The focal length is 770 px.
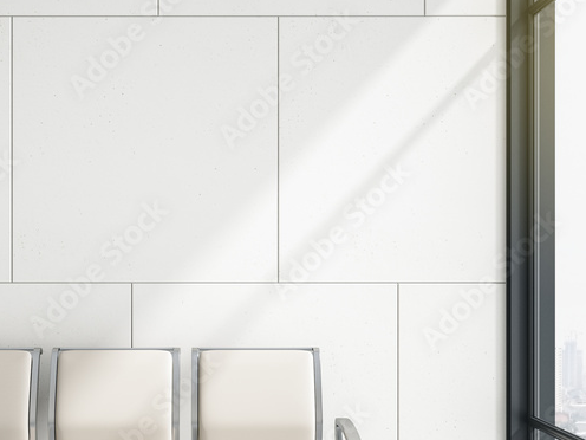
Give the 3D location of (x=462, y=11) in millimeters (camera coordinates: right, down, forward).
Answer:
(772, -958, 3755)

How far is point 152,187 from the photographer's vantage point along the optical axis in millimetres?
3530

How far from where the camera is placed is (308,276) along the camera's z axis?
360 cm

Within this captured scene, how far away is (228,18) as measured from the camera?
3.61 m

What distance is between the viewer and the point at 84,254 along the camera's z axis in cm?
347

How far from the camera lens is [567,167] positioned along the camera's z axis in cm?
341

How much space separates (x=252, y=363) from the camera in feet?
10.8

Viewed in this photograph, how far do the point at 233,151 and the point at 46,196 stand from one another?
88 centimetres

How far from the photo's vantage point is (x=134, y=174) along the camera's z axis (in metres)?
3.52

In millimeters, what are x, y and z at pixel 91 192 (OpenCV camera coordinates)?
(-926, -129, 3496)

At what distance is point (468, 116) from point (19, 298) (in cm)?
224

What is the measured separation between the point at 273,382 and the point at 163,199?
98cm

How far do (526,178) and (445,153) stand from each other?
38 centimetres

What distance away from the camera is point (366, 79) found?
3685 millimetres

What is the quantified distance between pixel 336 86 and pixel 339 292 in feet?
3.11

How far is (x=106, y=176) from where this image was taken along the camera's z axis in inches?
138

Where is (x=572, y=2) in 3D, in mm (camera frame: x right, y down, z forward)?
(1143, -891, 3414)

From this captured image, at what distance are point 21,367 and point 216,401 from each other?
0.85 metres
